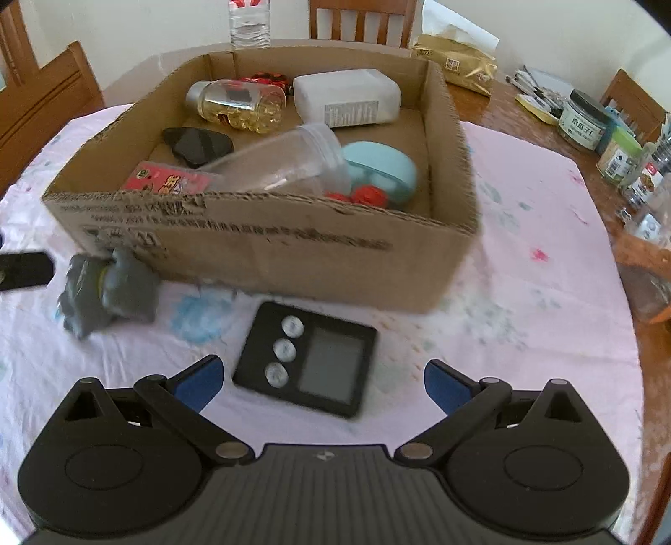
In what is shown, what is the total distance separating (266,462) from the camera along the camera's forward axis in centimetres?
5.3

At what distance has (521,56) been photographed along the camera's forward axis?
779 mm

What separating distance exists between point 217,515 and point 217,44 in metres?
0.72

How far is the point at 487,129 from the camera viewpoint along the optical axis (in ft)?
0.96

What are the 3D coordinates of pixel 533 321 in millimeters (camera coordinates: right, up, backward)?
(140, -22, -174)

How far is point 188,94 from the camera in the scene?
0.758ft

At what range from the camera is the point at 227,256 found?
15.1cm

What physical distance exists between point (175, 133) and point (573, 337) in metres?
0.35

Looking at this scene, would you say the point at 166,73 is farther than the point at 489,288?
Yes

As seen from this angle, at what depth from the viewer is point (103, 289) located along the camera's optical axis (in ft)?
0.47

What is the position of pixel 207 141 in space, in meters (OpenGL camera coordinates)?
(-0.093, 0.117, -0.216)

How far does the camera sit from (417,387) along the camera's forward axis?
0.16m

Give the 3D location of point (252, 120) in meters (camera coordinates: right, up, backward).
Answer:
(-0.061, 0.141, -0.231)

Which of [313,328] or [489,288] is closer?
[313,328]

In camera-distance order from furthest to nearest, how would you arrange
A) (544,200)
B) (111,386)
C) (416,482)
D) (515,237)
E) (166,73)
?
(166,73)
(544,200)
(515,237)
(111,386)
(416,482)

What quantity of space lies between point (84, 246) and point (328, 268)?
0.557 feet

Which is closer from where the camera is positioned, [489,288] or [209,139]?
[489,288]

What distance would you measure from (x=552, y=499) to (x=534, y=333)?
16.7cm

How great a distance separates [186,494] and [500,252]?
230 millimetres

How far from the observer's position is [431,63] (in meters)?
0.23

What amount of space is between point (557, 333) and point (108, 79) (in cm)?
190.3

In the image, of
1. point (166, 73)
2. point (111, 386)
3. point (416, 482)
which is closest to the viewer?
point (416, 482)

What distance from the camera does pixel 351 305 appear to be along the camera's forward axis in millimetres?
179
